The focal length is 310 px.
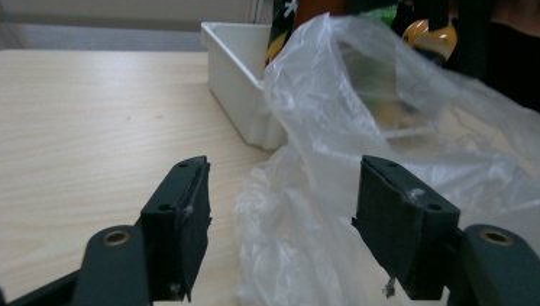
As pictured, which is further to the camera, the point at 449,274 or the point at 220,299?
the point at 220,299

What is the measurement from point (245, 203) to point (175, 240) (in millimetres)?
174

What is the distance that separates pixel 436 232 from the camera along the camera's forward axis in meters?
0.071

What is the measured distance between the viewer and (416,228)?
0.072 metres

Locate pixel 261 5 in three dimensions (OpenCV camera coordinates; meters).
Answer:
(-0.048, -0.789, 1.676)

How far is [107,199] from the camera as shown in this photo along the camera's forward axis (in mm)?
247

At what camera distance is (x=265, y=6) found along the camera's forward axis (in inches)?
66.72

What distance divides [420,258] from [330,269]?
0.122 metres

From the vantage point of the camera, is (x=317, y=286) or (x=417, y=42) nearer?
(x=317, y=286)

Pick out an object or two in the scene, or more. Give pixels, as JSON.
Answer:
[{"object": "bag", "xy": [387, 113]}]

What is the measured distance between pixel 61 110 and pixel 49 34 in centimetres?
184.9

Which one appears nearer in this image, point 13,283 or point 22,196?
point 13,283

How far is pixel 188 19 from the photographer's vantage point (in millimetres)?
1603

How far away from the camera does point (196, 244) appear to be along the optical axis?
84 millimetres

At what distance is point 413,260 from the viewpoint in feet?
0.242

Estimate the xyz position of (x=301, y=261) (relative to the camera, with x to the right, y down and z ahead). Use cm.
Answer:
(2.1, 7.1, 20.6)

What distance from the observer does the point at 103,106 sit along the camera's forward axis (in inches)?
13.80

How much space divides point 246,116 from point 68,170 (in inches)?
6.66
